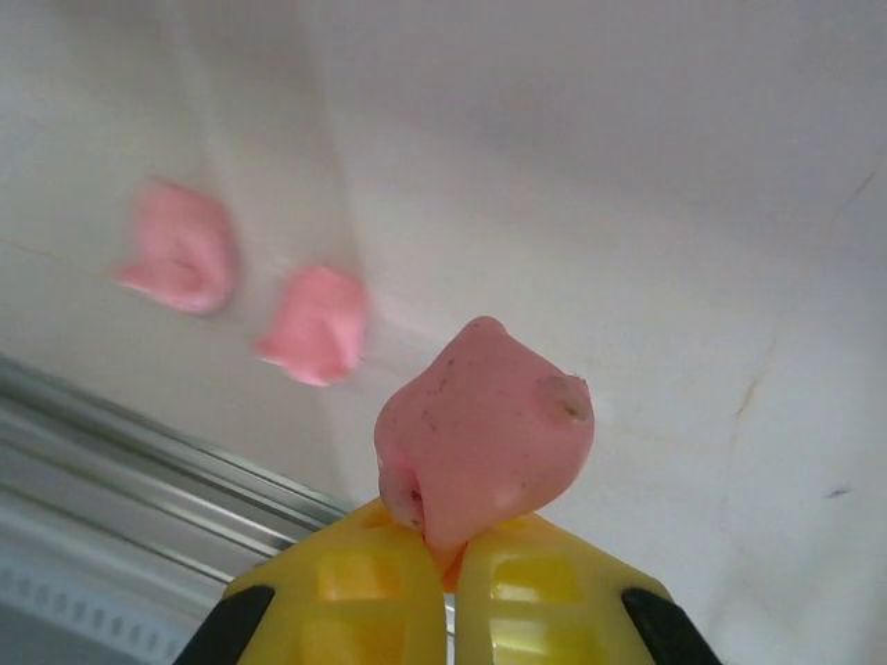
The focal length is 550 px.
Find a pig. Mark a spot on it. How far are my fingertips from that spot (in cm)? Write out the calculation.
Where the fingertips would meet: at (448, 527), depth ≈ 9.4 cm
Pig: at (485, 437), depth ≈ 7.4 cm
Ahead = object depth − fingertip depth = 7.4 − 9.4 = -2.0 cm
Right of the fingertips ≈ 0.5 cm
Down from the fingertips ≈ -2.0 cm
Distance = √(ahead² + right² + down²) = √((-2.0)² + 0.5² + (-2.0)²) = 2.9 cm
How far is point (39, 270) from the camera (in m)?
0.22
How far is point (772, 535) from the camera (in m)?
0.21
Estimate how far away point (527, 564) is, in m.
0.07
